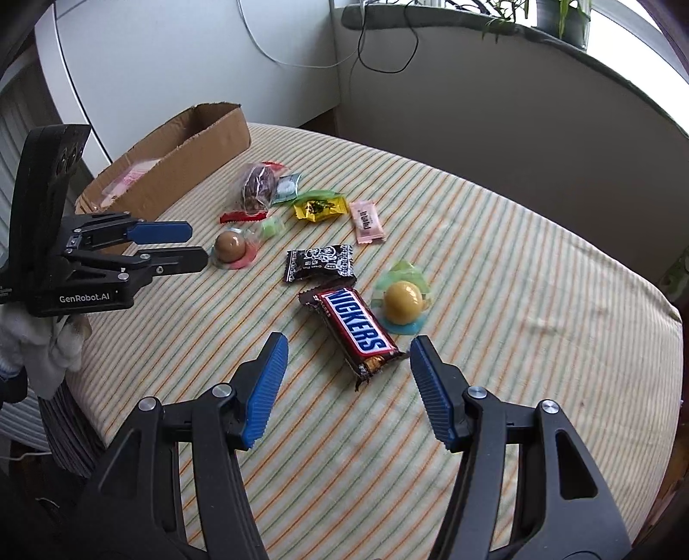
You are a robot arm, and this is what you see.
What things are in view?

Wrapped sweets, chocolate bar, box, grippers, striped tablecloth, gloved hand, potted plants, cables

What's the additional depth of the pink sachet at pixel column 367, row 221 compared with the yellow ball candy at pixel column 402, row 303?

~5.3cm

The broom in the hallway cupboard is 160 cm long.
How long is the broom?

The broom is 160 cm long.

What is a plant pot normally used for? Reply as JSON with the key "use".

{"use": "holding soil and a growing plant"}

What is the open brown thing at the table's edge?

A cardboard box

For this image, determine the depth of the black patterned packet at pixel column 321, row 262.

~18.8cm

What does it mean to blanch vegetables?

Boil briefly, then cool in ice water

